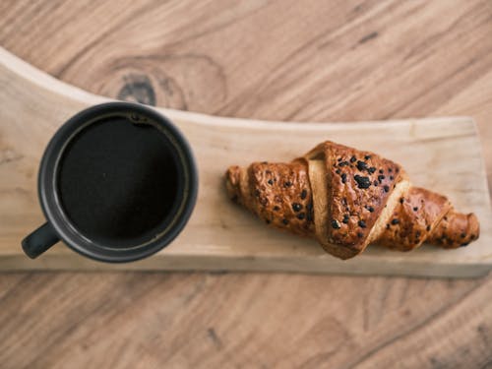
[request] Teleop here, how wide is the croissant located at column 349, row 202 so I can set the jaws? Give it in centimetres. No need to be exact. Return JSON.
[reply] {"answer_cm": 7}
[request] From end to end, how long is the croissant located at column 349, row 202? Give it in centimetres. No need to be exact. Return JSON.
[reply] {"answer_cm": 15}
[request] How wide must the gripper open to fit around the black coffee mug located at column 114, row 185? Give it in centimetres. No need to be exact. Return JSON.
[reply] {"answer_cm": 9}
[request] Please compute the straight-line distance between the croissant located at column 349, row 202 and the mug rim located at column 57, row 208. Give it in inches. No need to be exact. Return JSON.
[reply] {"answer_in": 7}
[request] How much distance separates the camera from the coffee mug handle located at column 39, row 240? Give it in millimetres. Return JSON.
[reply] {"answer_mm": 422}
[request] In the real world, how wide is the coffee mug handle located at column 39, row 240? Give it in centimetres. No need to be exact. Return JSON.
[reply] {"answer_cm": 1}
